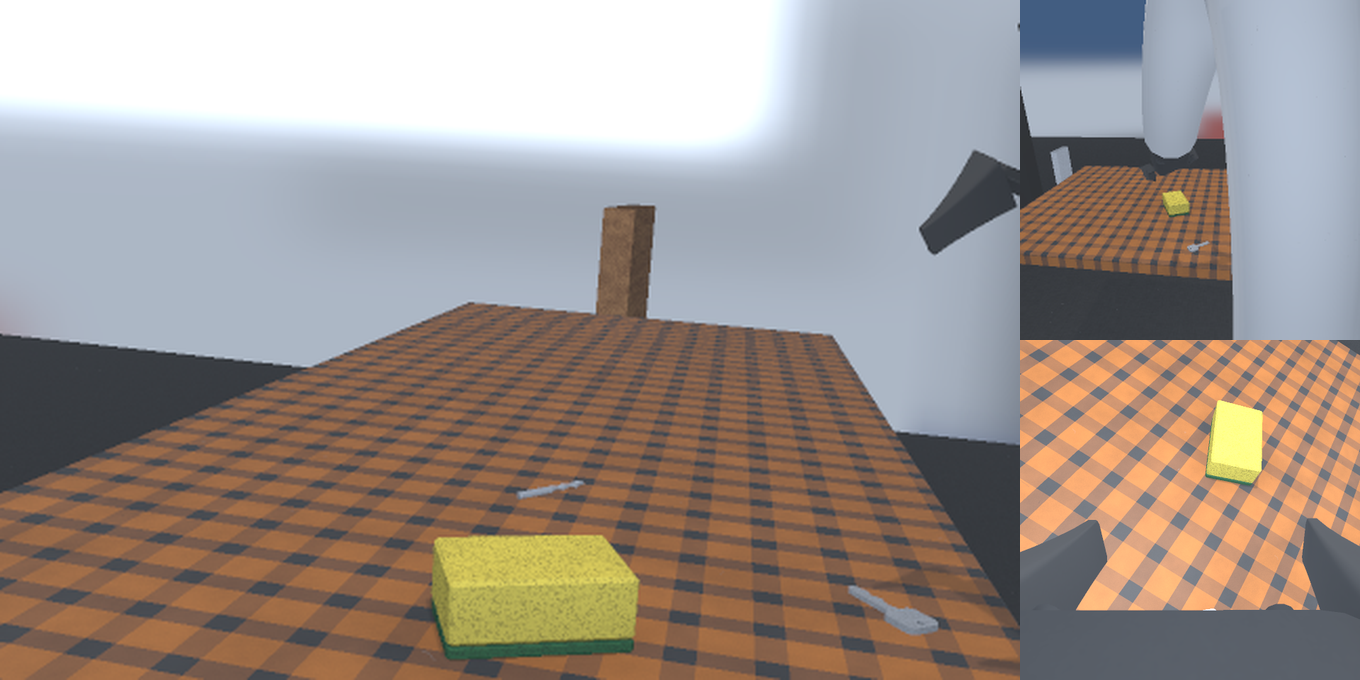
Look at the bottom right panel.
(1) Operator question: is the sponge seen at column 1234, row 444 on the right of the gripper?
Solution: Yes.
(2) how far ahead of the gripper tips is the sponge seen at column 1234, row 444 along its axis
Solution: Approximately 8.6 inches.
